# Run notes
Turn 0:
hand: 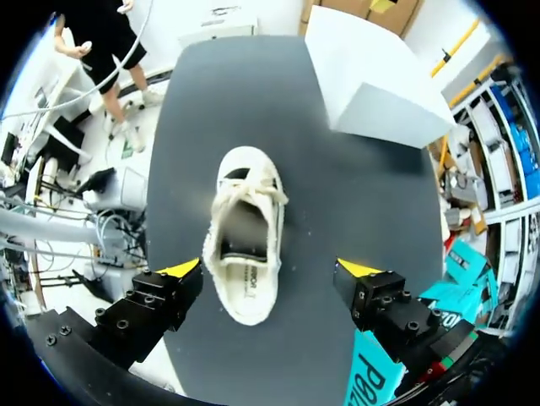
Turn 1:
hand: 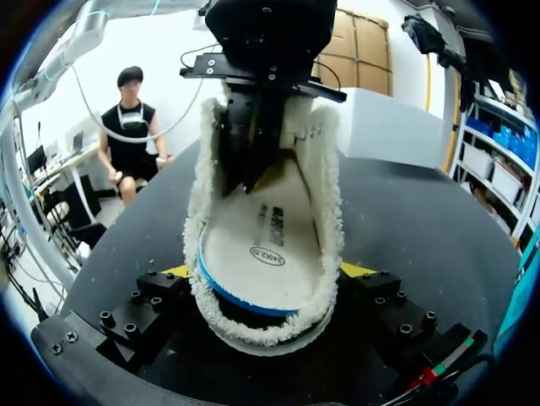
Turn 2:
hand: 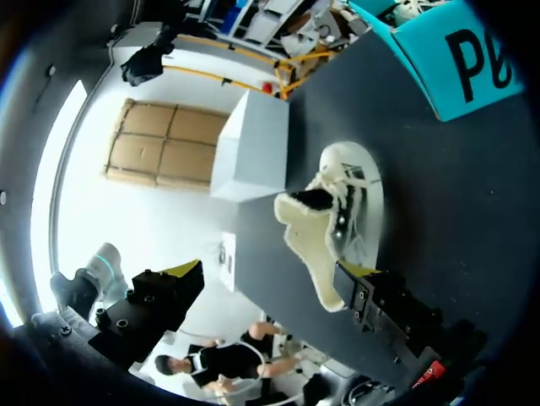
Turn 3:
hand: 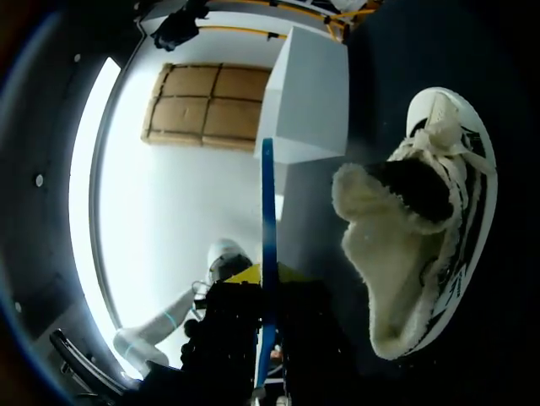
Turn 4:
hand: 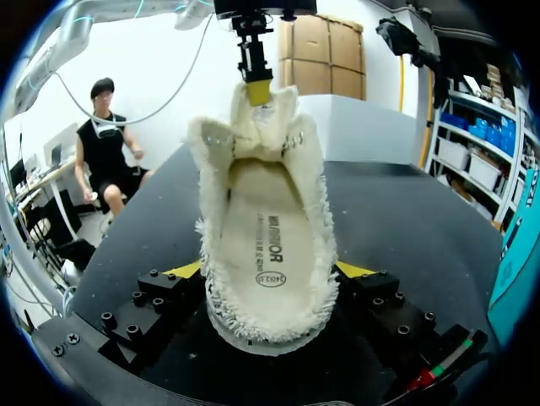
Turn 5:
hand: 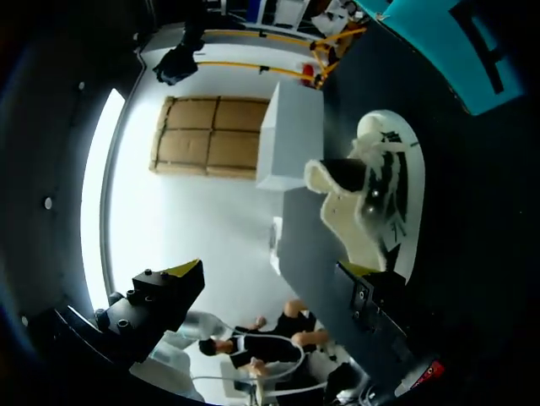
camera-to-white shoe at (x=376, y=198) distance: 6.2 inches.
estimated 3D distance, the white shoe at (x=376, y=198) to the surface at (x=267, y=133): 27.3 inches.
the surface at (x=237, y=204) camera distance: 63.7 inches.
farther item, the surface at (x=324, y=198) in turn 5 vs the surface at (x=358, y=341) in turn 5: The surface at (x=324, y=198) in turn 5.
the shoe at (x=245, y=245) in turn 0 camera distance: 8.2 inches.
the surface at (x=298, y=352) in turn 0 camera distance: 9.4 inches.
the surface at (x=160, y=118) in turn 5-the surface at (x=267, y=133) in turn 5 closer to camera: The surface at (x=267, y=133) in turn 5.
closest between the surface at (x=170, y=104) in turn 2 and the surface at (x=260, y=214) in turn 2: The surface at (x=260, y=214) in turn 2.
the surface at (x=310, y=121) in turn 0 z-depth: 12.7 inches.
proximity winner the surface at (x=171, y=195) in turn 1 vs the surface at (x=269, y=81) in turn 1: The surface at (x=269, y=81) in turn 1.
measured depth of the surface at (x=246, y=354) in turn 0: 9.2 inches.
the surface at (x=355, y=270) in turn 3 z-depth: 9.6 inches.
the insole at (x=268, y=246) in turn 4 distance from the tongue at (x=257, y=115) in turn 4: 5.2 inches.
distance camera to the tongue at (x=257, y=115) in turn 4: 6.7 inches.
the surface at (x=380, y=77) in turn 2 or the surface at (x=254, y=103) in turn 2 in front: The surface at (x=380, y=77) in turn 2.
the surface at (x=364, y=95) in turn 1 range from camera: 10.1 inches.
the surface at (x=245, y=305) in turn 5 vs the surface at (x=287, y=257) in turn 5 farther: The surface at (x=245, y=305) in turn 5.
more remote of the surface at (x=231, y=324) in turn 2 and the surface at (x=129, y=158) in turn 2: The surface at (x=231, y=324) in turn 2.
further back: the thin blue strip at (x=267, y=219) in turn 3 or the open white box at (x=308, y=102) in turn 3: The open white box.
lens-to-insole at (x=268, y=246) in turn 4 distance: 4.6 inches.
